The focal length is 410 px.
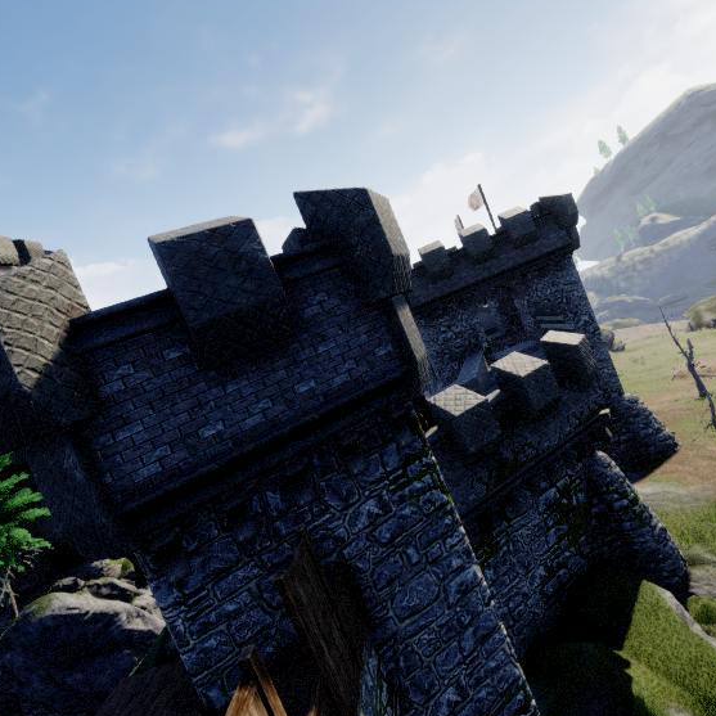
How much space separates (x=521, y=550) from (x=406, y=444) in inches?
407

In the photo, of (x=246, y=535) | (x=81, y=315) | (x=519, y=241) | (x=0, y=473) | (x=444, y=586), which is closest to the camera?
(x=81, y=315)

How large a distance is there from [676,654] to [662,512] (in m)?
7.78

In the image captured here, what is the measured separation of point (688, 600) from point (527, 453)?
7804 mm

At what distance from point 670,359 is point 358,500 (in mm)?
53414

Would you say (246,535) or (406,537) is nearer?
(246,535)

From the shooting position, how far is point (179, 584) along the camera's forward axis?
6064 millimetres

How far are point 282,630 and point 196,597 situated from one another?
4.75 ft

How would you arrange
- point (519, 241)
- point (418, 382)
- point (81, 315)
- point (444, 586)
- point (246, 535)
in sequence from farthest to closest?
point (519, 241) → point (444, 586) → point (418, 382) → point (246, 535) → point (81, 315)

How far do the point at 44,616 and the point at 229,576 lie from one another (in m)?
20.5

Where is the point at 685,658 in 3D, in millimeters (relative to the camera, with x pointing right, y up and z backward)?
(9553, -8718, -12340)

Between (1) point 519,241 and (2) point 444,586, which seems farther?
(1) point 519,241

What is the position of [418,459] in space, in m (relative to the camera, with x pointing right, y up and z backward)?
(1.12, -1.85, -7.67)

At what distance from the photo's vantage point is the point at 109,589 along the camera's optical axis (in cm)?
2324

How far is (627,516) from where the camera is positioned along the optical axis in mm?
15832

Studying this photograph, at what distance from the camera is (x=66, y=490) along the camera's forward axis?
5327 millimetres

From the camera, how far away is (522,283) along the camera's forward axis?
79.4ft

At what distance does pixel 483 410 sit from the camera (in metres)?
13.1

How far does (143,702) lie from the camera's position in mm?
6940

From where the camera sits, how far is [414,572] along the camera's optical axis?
7473 mm

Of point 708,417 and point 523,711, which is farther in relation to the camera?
point 708,417

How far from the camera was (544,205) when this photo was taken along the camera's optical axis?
2321 centimetres

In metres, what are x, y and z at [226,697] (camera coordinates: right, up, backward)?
(-1.88, -4.88, -6.21)
